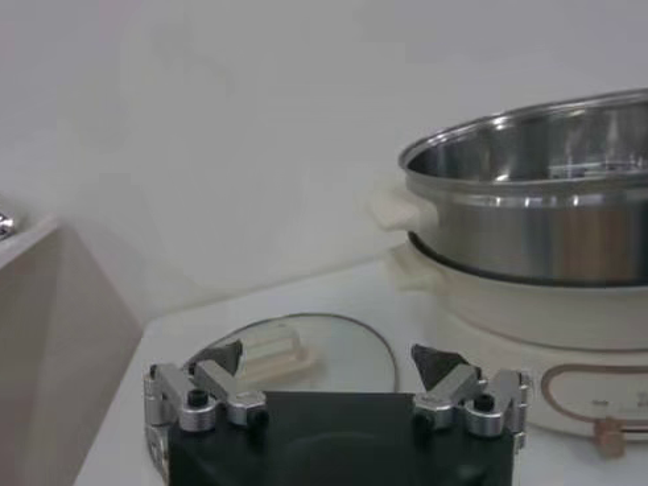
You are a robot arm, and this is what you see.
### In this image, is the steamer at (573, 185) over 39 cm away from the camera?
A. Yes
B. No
B

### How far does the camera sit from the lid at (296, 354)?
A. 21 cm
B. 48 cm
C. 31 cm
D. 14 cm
B

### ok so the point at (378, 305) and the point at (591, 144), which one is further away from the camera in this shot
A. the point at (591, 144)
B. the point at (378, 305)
B

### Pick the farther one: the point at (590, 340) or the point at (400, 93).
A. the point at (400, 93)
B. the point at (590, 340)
A

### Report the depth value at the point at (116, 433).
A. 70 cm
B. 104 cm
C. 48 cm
C

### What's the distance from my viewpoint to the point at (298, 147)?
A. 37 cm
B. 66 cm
B

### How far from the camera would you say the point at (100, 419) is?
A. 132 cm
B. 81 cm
B

